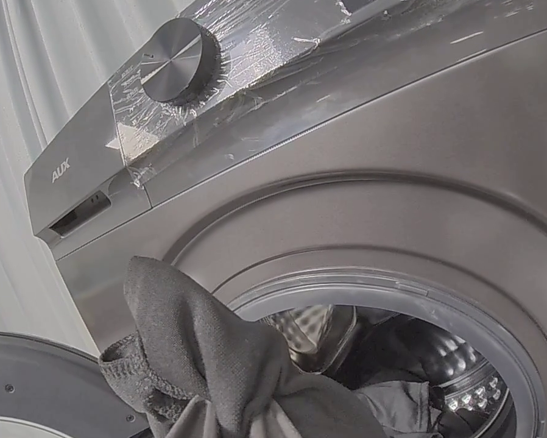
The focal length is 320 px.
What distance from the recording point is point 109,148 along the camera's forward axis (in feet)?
0.81

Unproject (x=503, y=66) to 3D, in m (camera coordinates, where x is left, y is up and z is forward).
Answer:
(-0.123, 0.080, 0.140)

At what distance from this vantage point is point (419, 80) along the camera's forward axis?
15.8cm

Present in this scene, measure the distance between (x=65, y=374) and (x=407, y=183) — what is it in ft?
1.13

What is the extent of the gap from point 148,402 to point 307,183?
155 mm

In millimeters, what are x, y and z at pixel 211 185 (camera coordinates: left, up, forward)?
(44, 24, 223)

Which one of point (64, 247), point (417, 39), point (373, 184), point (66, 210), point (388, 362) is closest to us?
point (417, 39)

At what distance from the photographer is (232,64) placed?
0.617 ft

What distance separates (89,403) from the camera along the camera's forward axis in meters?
0.26

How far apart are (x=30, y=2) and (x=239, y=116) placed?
1.43 meters

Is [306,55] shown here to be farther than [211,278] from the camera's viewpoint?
No

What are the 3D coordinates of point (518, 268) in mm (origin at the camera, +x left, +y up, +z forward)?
(-151, -29, 170)

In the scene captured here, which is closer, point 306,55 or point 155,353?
point 155,353

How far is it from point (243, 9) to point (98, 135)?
167mm

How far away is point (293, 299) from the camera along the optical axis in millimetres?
228

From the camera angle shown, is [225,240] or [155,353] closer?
[155,353]

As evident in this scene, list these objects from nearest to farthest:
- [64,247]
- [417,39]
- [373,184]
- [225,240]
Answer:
[417,39], [373,184], [225,240], [64,247]

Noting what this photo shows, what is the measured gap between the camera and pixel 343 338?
1.845 feet

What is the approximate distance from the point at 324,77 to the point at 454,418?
485mm

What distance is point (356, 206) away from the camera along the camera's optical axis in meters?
0.20

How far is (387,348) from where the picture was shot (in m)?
0.56

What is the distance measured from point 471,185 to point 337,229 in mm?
86

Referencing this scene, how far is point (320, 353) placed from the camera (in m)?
0.59
